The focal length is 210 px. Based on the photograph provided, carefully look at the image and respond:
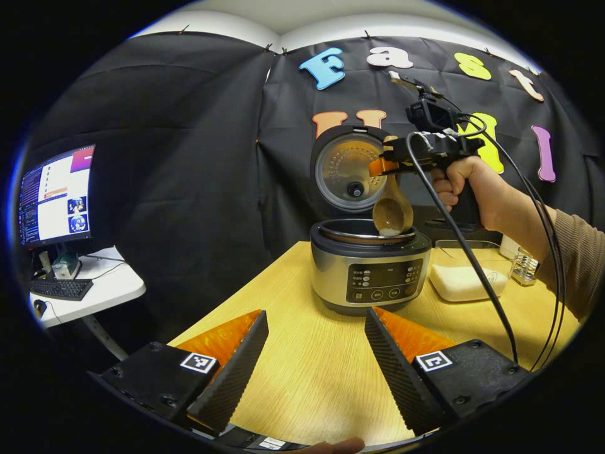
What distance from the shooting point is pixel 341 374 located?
169mm

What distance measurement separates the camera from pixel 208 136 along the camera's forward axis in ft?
2.125

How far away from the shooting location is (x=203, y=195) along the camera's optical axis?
0.682 meters

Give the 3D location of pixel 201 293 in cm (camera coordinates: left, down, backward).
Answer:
(42.5, 30.6, -70.8)

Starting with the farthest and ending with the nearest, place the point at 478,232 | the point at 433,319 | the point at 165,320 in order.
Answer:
the point at 165,320
the point at 478,232
the point at 433,319

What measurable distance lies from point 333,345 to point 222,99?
988 mm

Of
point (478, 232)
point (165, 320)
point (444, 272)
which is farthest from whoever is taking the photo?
point (165, 320)

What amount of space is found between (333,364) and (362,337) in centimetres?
7.3

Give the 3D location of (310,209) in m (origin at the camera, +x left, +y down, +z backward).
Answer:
(-0.030, -0.079, -0.770)

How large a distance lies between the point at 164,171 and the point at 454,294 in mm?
911

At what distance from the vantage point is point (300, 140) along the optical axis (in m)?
0.727

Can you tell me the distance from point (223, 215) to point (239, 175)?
0.632 feet

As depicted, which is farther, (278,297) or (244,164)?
(244,164)

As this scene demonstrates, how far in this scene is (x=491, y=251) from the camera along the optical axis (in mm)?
367

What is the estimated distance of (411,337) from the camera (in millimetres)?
86

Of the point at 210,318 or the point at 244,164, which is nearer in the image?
the point at 210,318

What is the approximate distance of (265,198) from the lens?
0.833m

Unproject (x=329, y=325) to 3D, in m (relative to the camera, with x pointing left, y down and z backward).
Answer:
(-0.039, 0.174, -0.277)

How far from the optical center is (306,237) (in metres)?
0.822

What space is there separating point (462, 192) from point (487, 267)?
21.1 centimetres

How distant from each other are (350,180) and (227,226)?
1.765 feet

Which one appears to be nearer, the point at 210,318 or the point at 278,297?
the point at 210,318

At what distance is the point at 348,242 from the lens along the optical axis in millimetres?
283
